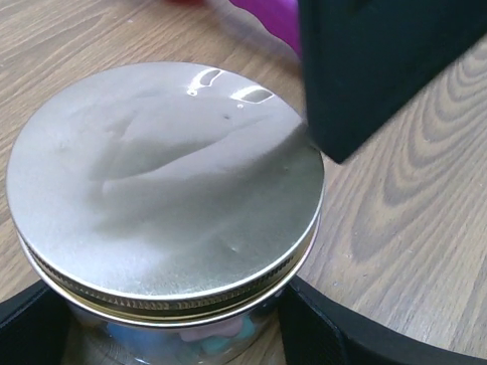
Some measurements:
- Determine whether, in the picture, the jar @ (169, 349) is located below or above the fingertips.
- In the picture, the jar @ (169, 349) is below the fingertips.
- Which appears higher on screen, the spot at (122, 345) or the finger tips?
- In the shot, the finger tips appear higher than the spot at (122, 345).
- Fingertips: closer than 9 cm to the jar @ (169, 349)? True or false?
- true
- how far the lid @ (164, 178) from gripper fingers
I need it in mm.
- My estimate: 60 mm.
